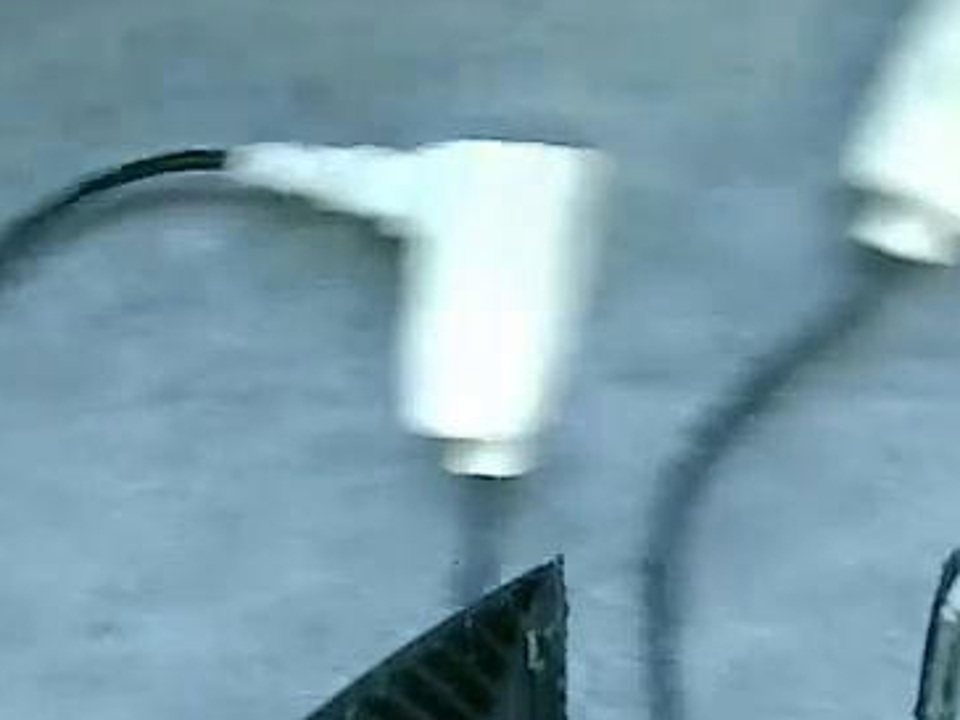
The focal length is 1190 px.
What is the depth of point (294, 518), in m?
0.241
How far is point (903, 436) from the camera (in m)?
0.213
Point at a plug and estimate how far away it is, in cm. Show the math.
Pixel: (497, 214)
Endpoints: (416, 149), (416, 431)
Span in the image = 431 - 149 = 282 px
True span ≈ 4.7 cm
Distance from the camera = focal length · true span / span in the image = 1190 · 4.7 / 282 = 19.8 cm
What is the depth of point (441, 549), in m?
0.236
